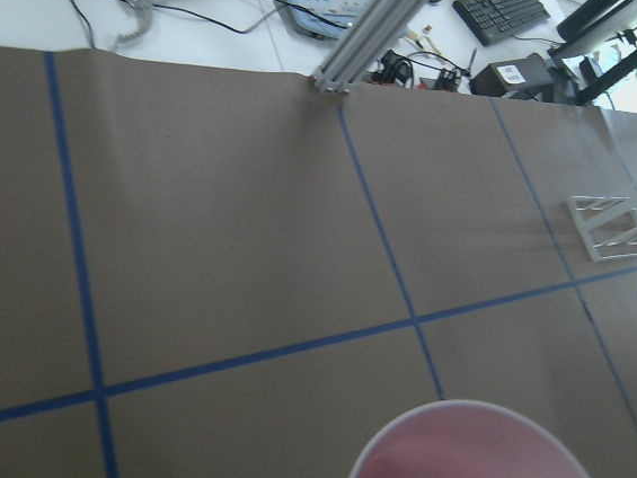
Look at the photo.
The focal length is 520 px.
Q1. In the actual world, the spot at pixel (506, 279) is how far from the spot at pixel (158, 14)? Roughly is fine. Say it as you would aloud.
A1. seventy centimetres

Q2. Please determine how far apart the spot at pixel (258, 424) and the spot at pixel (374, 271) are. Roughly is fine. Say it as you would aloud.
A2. twenty-six centimetres

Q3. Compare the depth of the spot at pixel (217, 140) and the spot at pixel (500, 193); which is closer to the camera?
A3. the spot at pixel (217, 140)

